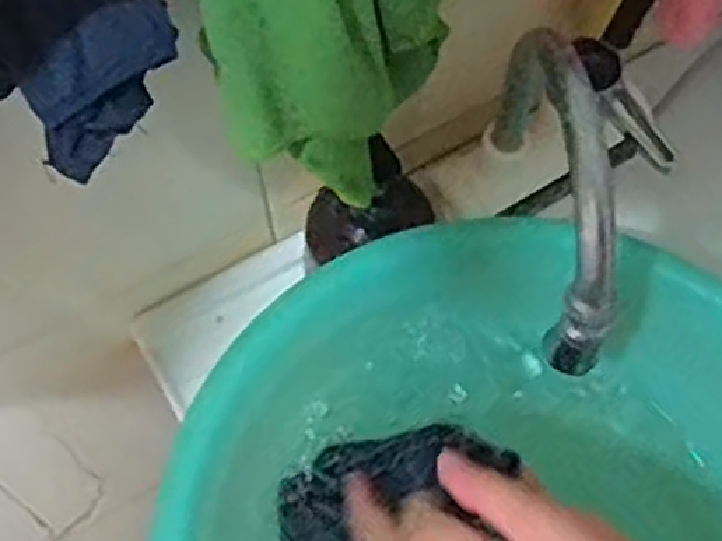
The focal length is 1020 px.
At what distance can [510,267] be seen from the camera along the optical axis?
0.59 meters

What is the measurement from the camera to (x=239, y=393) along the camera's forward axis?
54.5cm

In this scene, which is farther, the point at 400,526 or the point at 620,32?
the point at 620,32

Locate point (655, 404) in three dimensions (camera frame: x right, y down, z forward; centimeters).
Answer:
(17.2, 7.9, 60.0)

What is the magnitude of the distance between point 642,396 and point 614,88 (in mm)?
181

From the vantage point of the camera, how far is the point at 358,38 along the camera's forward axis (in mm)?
442

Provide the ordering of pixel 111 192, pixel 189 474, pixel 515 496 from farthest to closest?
pixel 111 192 > pixel 189 474 > pixel 515 496

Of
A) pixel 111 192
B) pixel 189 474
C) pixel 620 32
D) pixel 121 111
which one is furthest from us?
pixel 620 32

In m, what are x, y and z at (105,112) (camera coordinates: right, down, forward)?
(-0.098, -0.061, 0.393)

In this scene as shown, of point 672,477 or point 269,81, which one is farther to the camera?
point 672,477

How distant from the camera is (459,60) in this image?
0.69 metres

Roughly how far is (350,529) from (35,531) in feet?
1.42

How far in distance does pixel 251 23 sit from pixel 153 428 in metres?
0.47

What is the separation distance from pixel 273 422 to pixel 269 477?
0.102 ft

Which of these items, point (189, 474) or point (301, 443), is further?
point (301, 443)

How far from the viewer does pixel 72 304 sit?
610 millimetres

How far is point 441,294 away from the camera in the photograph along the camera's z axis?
1.950ft

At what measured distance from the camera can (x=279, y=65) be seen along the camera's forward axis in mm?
437

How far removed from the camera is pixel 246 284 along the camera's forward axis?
0.70 m

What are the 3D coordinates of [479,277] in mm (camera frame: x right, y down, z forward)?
(69, 4, 594)

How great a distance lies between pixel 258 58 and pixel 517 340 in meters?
0.27

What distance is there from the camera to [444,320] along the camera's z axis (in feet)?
1.98

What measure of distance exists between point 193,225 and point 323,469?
17.0cm
